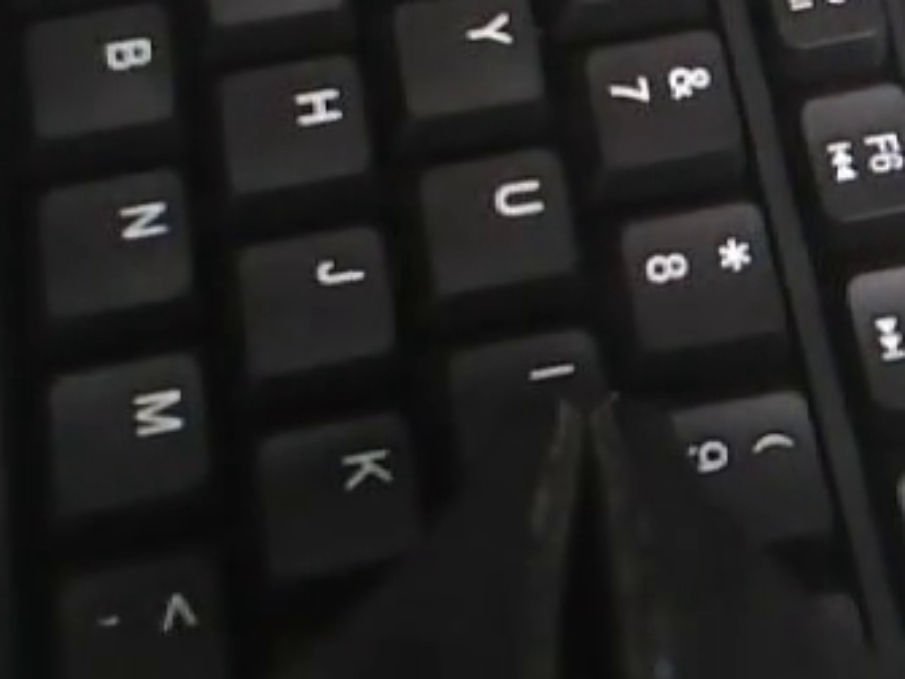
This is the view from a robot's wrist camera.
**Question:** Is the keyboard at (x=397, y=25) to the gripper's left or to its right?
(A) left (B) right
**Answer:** A

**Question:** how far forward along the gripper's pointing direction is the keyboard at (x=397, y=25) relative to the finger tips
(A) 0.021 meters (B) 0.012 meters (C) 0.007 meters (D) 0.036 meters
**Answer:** D

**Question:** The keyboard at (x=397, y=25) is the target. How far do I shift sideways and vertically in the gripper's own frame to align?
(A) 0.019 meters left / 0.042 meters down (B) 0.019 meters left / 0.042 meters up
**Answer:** B

